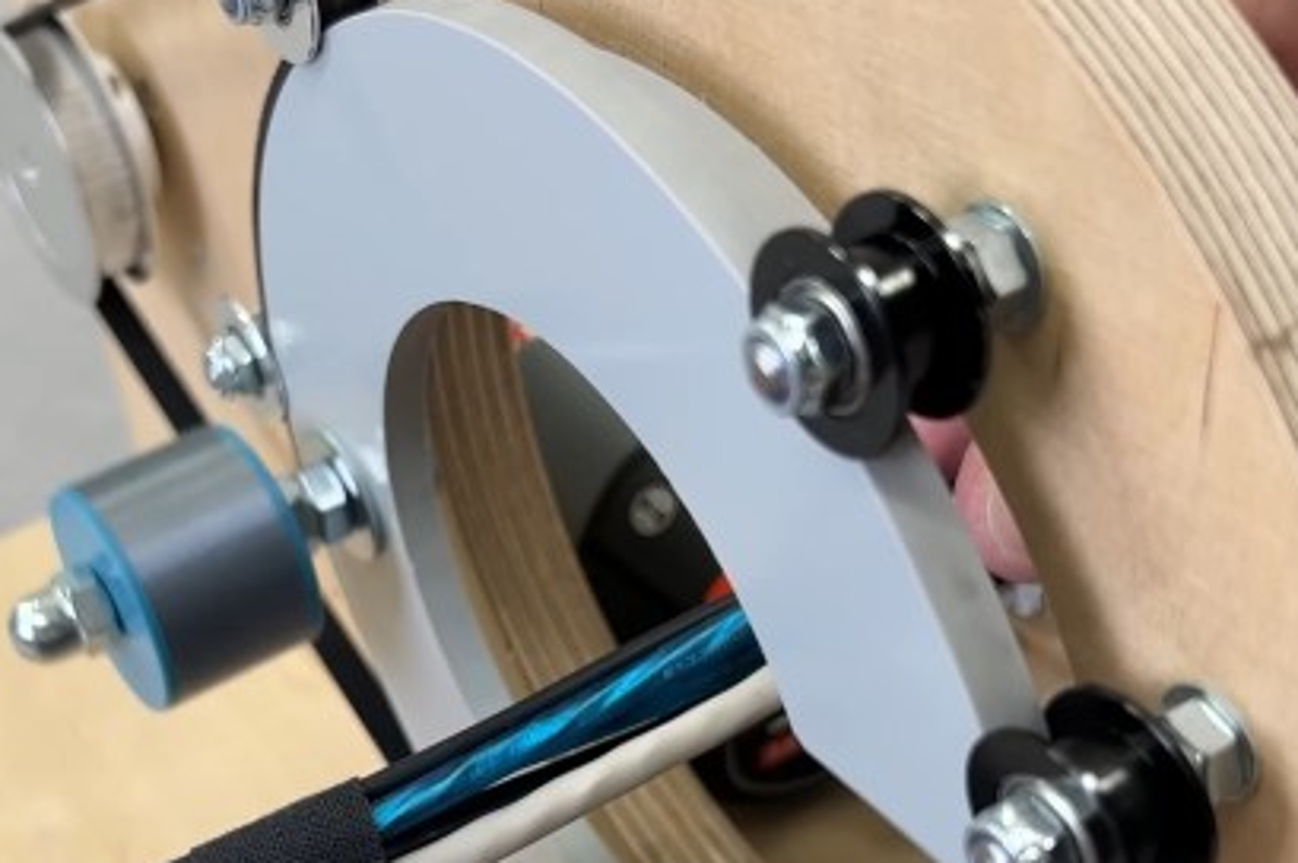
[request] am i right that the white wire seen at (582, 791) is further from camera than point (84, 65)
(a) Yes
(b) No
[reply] b
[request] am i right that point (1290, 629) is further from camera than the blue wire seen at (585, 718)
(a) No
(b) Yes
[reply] a
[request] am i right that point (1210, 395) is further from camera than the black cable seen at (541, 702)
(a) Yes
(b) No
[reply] b
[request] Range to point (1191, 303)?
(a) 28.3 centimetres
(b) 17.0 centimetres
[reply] a
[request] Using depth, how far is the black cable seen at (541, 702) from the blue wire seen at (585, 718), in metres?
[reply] 0.006 metres
